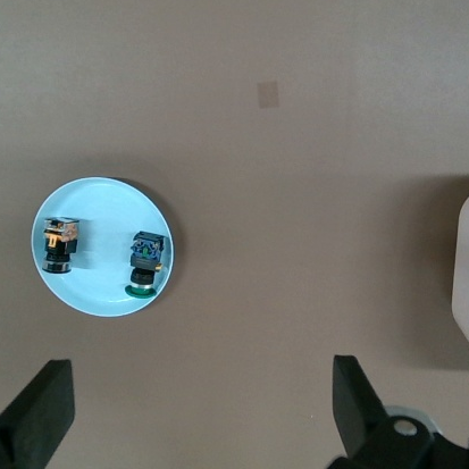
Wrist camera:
(1) lateral/vertical alignment correction for the blue plate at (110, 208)
Solution: 14.6 cm left / 1.9 cm up
(2) How deep is the blue plate relative to the fingertips, in the gripper's pointing direction?
Solution: Approx. 39.1 cm
